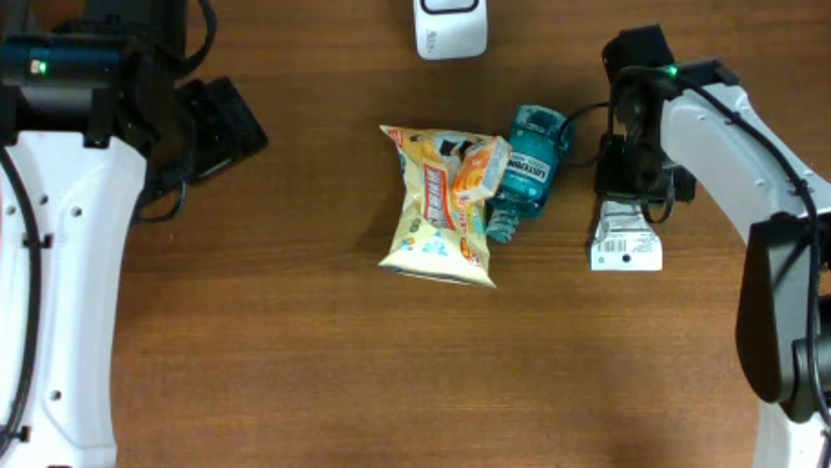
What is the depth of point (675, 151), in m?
0.67
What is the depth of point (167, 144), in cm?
53.9
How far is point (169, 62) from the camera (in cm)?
55.3
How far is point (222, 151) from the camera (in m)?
0.63
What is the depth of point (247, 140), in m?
0.65
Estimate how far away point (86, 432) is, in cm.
41.6
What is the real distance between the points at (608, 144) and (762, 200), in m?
0.34
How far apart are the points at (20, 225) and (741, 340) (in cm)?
45.4
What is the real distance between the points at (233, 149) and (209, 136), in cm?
2.0
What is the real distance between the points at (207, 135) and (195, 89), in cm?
3.7
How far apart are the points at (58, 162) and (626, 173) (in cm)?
55.7
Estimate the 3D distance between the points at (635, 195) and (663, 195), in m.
0.03
